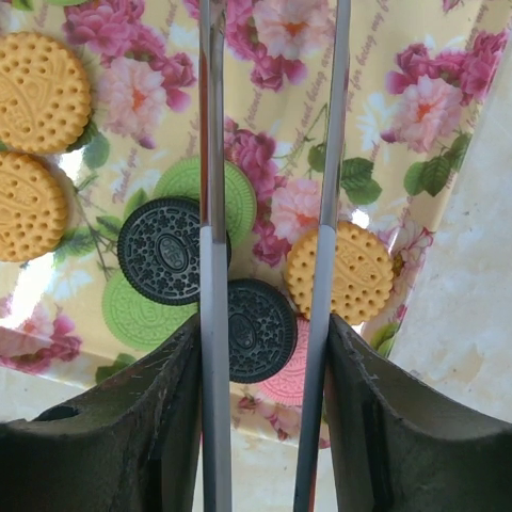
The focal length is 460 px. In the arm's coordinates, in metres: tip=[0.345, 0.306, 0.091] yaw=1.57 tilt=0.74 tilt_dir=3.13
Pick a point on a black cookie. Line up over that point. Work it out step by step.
Black cookie: pixel (261, 315)
Going straight down, the gripper lands at: (268, 291)
Gap right in the image: about -0.003 m
Gap up in the image: about -0.010 m
Image right, in the arm's axes = (cos(yaw), sin(yaw)) = (cos(1.57), sin(1.57)) = (0.001, 1.000)
Image up, in the arm's axes = (-sin(yaw), cos(yaw)) = (-1.000, 0.001)
Move = gap right * image right + gap up * image up = -0.003 * (0.001, 1.000) + (-0.010) * (-1.000, 0.001) = (0.010, -0.003) m
New position = tip + move = (0.345, 0.306) + (0.010, -0.003) = (0.355, 0.303) m
Distance to move = sqrt(0.010^2 + (-0.003)^2) = 0.010 m
Lined up to begin with (within 0.02 m)? 0.010 < 0.02, so yes
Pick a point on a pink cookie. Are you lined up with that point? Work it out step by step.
Pink cookie: pixel (281, 388)
Going straight down, the gripper lands at: (268, 291)
Gap right in the image: about 0.006 m
Gap up in the image: about -0.053 m
Image right, in the arm's axes = (cos(yaw), sin(yaw)) = (cos(1.57), sin(1.57)) = (0.001, 1.000)
Image up, in the arm's axes = (-sin(yaw), cos(yaw)) = (-1.000, 0.001)
Move = gap right * image right + gap up * image up = 0.006 * (0.001, 1.000) + (-0.053) * (-1.000, 0.001) = (0.053, 0.006) m
New position = tip + move = (0.345, 0.306) + (0.053, 0.006) = (0.398, 0.312) m
Distance to move = sqrt(0.053^2 + 0.006^2) = 0.053 m
Lined up (within 0.02 m)? 0.053 >= 0.02, so no
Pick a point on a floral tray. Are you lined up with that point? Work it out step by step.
Floral tray: pixel (11, 314)
Going straight down, the gripper lands at: (268, 291)
Gap right in the image: about -0.124 m
Gap up in the image: about -0.016 m
Image right, in the arm's axes = (cos(yaw), sin(yaw)) = (cos(1.57), sin(1.57)) = (0.001, 1.000)
Image up, in the arm's axes = (-sin(yaw), cos(yaw)) = (-1.000, 0.001)
Move = gap right * image right + gap up * image up = -0.124 * (0.001, 1.000) + (-0.016) * (-1.000, 0.001) = (0.016, -0.124) m
New position = tip + move = (0.345, 0.306) + (0.016, -0.124) = (0.361, 0.182) m
Distance to move = sqrt(0.016^2 + (-0.124)^2) = 0.125 m
Lined up (within 0.02 m)? 0.125 >= 0.02, so no
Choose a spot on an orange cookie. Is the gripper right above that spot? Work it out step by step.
Orange cookie: pixel (11, 208)
Going straight down, the gripper lands at: (268, 291)
Gap right in the image: about -0.111 m
Gap up in the image: about 0.034 m
Image right, in the arm's axes = (cos(yaw), sin(yaw)) = (cos(1.57), sin(1.57)) = (0.001, 1.000)
Image up, in the arm's axes = (-sin(yaw), cos(yaw)) = (-1.000, 0.001)
Move = gap right * image right + gap up * image up = -0.111 * (0.001, 1.000) + 0.034 * (-1.000, 0.001) = (-0.034, -0.111) m
New position = tip + move = (0.345, 0.306) + (-0.034, -0.111) = (0.311, 0.195) m
Distance to move = sqrt((-0.034)^2 + (-0.111)^2) = 0.116 m
Lined up (within 0.02 m)? 0.116 >= 0.02, so no
